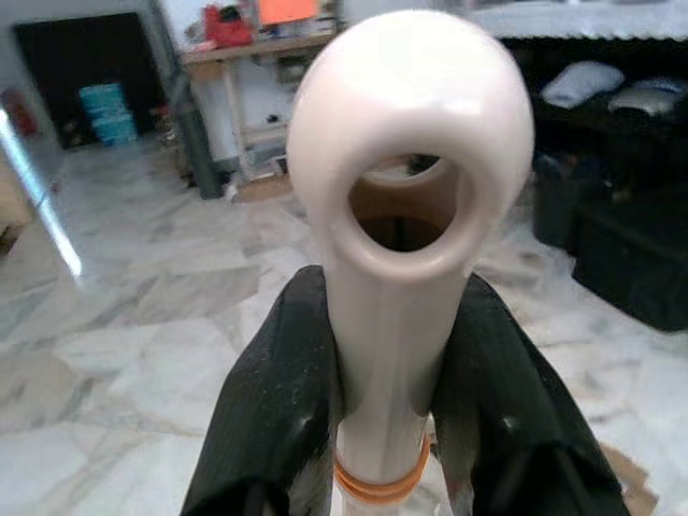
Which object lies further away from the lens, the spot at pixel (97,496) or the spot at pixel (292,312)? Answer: the spot at pixel (97,496)
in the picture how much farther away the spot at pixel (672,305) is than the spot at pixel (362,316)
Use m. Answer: about 1.016 m
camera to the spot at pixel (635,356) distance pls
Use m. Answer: about 1.068 m
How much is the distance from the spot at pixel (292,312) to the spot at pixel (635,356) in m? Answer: about 1.247 m
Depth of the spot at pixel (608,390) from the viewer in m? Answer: about 0.990 m
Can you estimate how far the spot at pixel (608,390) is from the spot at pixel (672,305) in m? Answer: about 0.293 m
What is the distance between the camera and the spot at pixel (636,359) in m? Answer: about 1.061 m
